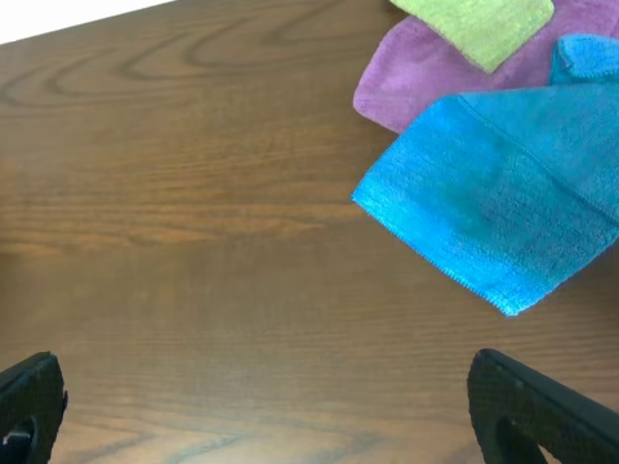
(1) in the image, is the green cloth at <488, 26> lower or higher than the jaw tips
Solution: higher
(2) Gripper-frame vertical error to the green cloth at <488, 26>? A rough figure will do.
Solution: up by 8 centimeters
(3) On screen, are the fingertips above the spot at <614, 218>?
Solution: no
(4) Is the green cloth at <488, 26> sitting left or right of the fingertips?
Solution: right
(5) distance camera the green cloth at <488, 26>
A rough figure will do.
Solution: about 37 centimeters
